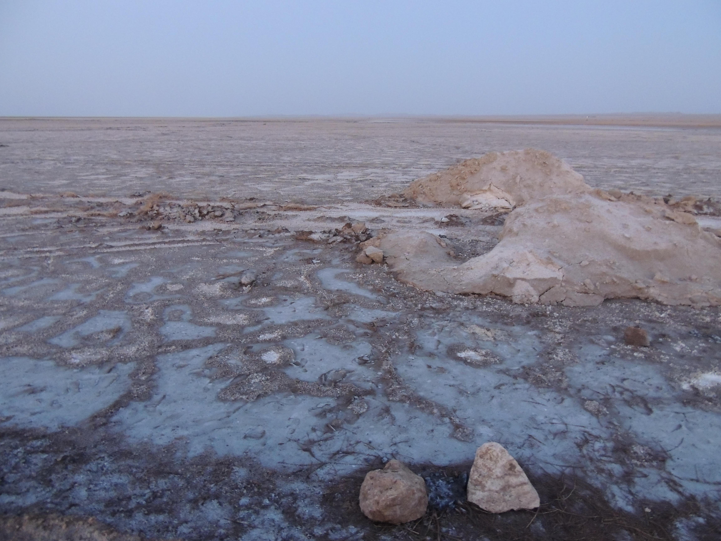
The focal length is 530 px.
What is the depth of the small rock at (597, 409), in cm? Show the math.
Endpoints: (585, 401), (605, 415)
Real span ≈ 13.9 cm
Apparent span = sqrt((605 - 585)^2 + (415 - 401)^2) = 24 px
Depth = focal length * real span / apparent span = 530 * 13.9 / 24 = 307.0 cm
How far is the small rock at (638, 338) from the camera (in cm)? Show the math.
Endpoints: (623, 339), (649, 339)
Real span ≈ 18.3 cm
Apparent span = 649 - 623 = 26 px
Depth = focal length * real span / apparent span = 530 * 18.3 / 26 = 373.0 cm
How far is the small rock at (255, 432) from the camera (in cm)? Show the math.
Endpoints: (243, 436), (265, 431)
Real span ≈ 12.0 cm
Apparent span = sqrt((265 - 243)^2 + (436 - 431)^2) = 23 px
Depth = focal length * real span / apparent span = 530 * 12.0 / 23 = 276.5 cm
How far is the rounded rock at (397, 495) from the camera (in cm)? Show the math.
Endpoints: (359, 497), (428, 497)
Real span ≈ 28.5 cm
Apparent span = 428 - 359 = 69 px
Depth = focal length * real span / apparent span = 530 * 28.5 / 69 = 218.9 cm
